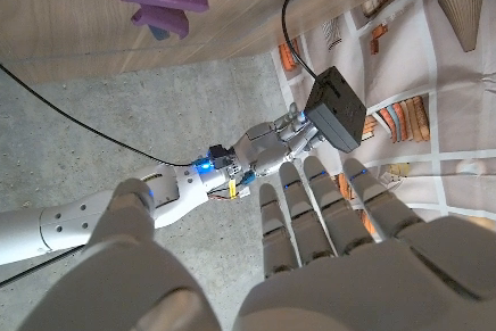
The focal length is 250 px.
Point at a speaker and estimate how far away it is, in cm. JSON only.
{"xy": [335, 108], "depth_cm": 35.4}
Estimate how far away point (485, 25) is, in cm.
49.5
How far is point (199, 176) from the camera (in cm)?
40.0
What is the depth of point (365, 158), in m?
0.84
